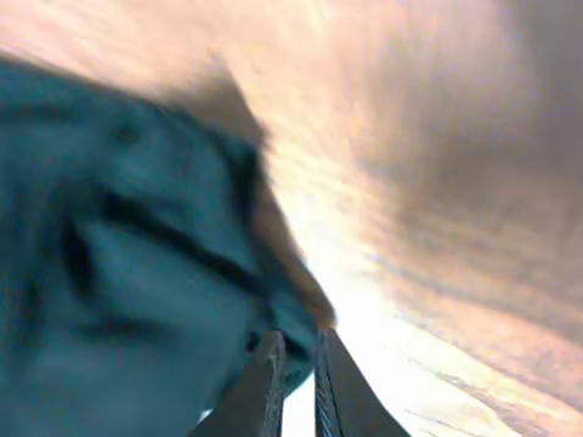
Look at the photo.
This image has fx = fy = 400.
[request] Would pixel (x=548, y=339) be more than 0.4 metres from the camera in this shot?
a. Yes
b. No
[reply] b. No
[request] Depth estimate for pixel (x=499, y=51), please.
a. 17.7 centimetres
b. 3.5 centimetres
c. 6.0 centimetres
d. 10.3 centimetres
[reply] a. 17.7 centimetres
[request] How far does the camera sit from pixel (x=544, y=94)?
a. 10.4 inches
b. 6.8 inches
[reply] b. 6.8 inches
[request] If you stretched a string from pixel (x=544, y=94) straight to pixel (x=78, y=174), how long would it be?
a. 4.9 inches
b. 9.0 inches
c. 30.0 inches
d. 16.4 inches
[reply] b. 9.0 inches
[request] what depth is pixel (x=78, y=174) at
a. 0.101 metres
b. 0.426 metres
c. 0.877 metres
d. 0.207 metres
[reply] d. 0.207 metres
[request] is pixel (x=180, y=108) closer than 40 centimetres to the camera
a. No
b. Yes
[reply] b. Yes
